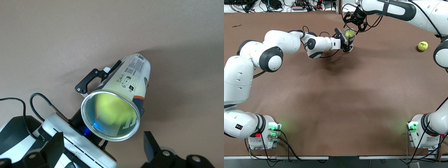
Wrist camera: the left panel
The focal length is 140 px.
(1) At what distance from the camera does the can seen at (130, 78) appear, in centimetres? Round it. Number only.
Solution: 19
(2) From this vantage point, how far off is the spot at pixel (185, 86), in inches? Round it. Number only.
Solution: 13
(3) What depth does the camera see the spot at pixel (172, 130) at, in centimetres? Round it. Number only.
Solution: 39
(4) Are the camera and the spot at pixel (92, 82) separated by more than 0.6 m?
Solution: no
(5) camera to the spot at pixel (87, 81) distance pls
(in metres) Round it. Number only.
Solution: 0.26
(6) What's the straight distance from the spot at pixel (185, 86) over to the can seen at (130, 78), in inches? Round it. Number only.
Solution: 8
